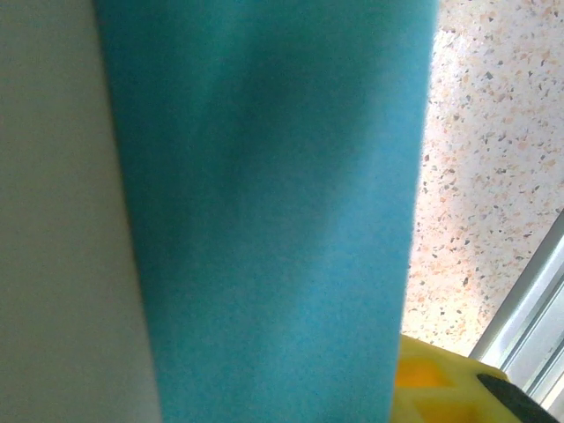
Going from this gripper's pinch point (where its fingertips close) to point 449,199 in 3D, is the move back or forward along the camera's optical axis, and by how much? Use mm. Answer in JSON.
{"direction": "forward", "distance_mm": 86}

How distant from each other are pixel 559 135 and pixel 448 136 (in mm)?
61

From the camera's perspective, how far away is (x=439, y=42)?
0.155m

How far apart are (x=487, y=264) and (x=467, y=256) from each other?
0.049 feet

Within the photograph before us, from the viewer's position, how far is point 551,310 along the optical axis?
207 mm

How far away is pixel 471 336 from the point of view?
0.207 meters

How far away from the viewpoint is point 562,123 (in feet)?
0.569

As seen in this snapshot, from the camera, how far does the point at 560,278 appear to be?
0.199 meters

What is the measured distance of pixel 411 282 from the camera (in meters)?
0.192

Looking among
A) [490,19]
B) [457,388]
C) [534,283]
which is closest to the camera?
[457,388]

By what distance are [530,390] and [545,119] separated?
0.581 ft

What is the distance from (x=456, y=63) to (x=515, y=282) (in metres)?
0.129

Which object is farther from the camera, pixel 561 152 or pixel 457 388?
pixel 561 152

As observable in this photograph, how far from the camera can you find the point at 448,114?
0.166m

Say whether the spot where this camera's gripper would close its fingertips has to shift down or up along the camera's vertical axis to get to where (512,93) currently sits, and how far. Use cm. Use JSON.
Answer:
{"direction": "up", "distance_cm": 9.2}

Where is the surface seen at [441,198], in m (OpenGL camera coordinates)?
(0.083, 0.006, -0.179)

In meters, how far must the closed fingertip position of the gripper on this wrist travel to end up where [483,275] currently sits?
0.153

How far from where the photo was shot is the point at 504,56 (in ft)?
0.528

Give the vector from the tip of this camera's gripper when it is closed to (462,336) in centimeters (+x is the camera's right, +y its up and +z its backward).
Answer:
(10.8, -4.2, -11.3)

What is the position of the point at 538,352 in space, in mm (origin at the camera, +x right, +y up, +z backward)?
(163, -90, -216)

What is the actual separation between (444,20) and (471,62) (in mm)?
24

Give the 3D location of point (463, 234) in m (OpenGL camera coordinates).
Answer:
(0.099, -0.013, -0.186)

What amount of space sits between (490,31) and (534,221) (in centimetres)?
10.4

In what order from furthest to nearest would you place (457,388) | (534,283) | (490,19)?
(534,283)
(490,19)
(457,388)

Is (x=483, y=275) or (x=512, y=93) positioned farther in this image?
(x=483, y=275)

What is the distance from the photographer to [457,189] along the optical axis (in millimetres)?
178

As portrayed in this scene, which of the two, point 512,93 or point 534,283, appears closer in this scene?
point 512,93
